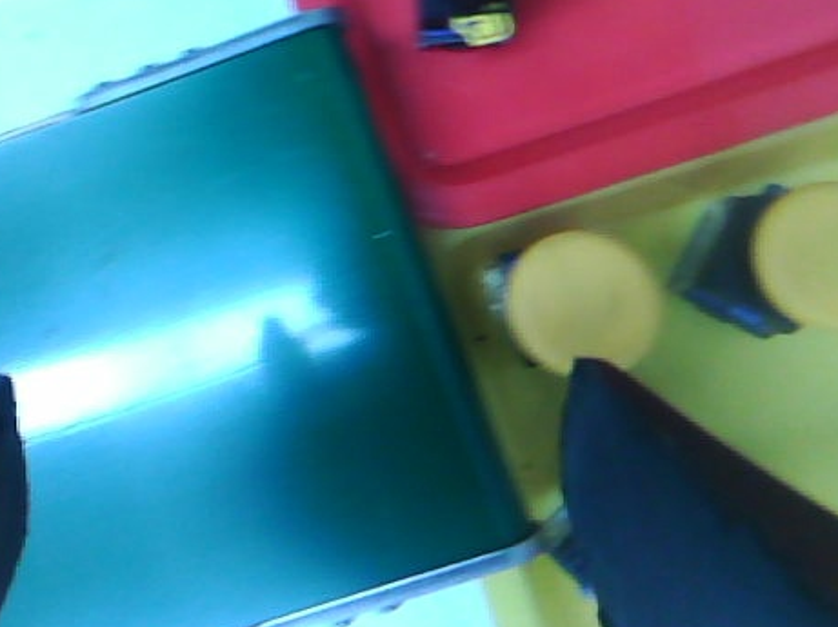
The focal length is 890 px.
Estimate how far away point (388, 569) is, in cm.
23.6
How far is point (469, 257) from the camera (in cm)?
29.8
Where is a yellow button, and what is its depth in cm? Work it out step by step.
Position in the image: (811, 248)
Endpoints: (812, 184), (812, 324)
Size in the image = 324 - 184 = 140 px
Actual size ≈ 3.5 cm
Distance from the camera = focal length * actual size / size in the image = 890 * 3.5 / 140 = 22.2 cm
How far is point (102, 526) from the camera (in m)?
0.245
